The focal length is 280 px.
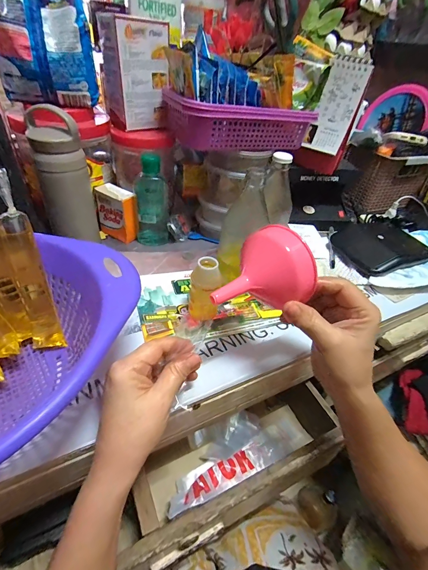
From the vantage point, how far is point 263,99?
15.17 inches

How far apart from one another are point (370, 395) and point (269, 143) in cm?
36.9

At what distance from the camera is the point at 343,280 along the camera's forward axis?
0.861 ft

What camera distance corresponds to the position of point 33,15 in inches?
13.60

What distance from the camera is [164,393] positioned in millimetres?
245

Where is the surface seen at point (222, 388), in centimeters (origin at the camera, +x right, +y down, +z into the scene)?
(1.0, 11.8, 32.2)

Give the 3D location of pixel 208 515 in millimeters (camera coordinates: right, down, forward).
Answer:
(-6, 248, 304)

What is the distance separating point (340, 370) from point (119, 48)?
46.6cm

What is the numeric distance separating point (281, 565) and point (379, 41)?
115.8cm

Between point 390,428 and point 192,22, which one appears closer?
point 390,428

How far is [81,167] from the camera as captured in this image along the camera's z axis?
39.9 cm

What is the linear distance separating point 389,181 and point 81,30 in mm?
633

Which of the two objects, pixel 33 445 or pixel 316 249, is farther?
pixel 316 249

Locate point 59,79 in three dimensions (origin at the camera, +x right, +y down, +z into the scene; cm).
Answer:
(-20.8, -27.7, 38.2)

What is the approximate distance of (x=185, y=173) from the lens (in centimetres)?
53.2

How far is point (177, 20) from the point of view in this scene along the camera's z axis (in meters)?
0.53

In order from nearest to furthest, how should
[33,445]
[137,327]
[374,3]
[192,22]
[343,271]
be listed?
[33,445]
[137,327]
[343,271]
[192,22]
[374,3]

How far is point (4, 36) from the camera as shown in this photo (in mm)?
345

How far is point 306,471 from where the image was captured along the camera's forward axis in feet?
1.15

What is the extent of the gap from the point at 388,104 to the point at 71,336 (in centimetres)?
89.4

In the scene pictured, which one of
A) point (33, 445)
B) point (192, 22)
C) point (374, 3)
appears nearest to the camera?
point (33, 445)

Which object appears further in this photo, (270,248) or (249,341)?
(249,341)

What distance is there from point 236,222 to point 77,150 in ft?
0.78
